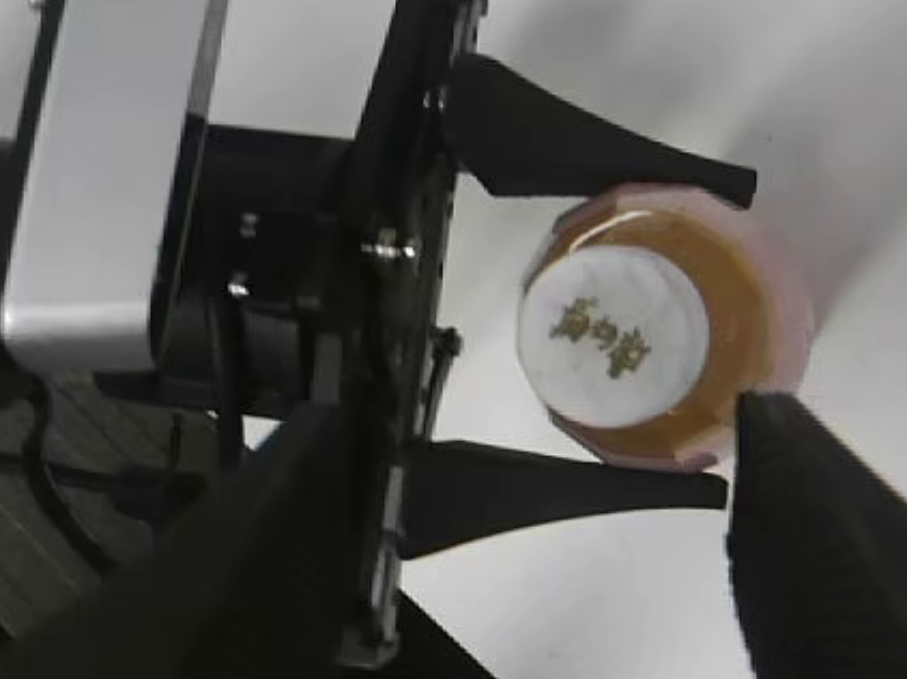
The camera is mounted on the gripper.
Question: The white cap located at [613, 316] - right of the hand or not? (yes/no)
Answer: yes

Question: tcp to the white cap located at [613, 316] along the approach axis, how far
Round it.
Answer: 0.05 m

